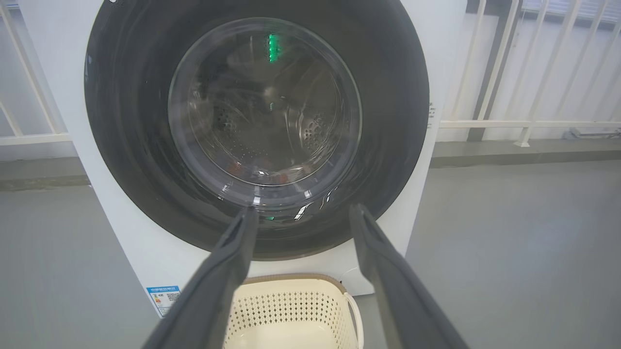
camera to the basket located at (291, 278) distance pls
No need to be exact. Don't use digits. four hundred ninety-seven millimetres
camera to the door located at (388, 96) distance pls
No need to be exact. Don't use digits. three hundred forty-one millimetres
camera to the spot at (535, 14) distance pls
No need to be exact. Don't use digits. nine hundred eighty-three millimetres
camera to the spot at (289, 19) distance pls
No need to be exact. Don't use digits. two hundred ninety-six millimetres
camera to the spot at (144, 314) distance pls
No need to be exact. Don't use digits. five hundred forty-nine millimetres
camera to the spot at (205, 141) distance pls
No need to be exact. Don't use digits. three hundred ninety millimetres
